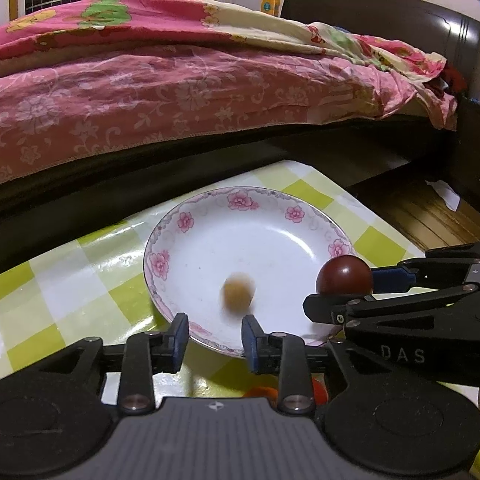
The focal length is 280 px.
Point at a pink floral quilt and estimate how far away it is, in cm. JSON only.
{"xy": [139, 99], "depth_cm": 22.6}
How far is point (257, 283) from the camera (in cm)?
22.7
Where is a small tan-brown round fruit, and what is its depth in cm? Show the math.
Position in the image: (239, 294)
Edges: (221, 289), (253, 297)
Size in pixels = √((253 − 221)² + (297 − 289)²) = 33 px
Physical size ≈ 2.4 cm
Depth = focal length × physical size / size in pixels = 280 × 2.4 / 33 = 20.4 cm
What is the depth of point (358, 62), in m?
0.431
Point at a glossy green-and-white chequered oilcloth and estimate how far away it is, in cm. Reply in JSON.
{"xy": [40, 292], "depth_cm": 20.9}
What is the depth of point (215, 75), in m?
0.253
